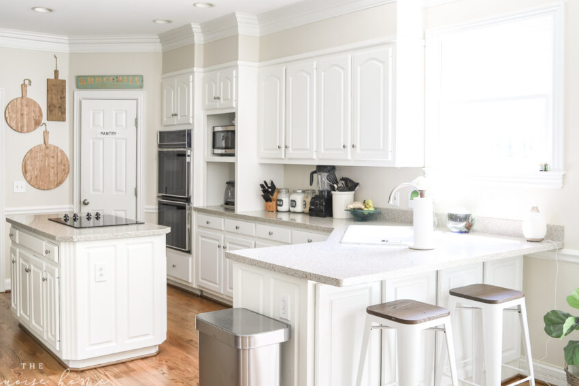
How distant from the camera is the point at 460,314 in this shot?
323cm

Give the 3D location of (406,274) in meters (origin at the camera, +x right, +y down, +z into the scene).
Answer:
(0.51, 0.36, 2.57)

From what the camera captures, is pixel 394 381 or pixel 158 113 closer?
pixel 394 381

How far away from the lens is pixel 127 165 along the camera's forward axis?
245 inches

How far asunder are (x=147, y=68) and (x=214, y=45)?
3.32ft

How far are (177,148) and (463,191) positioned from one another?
301 centimetres

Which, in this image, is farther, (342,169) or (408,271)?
(342,169)

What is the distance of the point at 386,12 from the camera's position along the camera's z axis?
417cm

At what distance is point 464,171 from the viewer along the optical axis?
4.10m

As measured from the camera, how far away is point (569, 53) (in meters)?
3.47

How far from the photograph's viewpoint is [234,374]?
2442mm

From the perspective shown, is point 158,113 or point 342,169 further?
point 158,113

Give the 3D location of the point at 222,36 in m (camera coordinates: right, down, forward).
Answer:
(-0.63, -1.46, 5.48)

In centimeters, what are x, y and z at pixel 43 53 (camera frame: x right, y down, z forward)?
(-256, -145, 614)

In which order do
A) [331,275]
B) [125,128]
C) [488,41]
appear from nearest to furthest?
[331,275] → [488,41] → [125,128]

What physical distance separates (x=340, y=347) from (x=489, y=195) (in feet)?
6.01

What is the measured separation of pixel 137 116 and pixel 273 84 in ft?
5.89

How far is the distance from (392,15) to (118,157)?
11.2 ft

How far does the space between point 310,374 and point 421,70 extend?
2563mm

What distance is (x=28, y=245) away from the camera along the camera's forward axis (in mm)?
4224

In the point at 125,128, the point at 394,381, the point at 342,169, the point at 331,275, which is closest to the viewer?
the point at 331,275

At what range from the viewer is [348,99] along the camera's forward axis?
445cm

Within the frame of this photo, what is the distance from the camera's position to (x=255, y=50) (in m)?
5.36
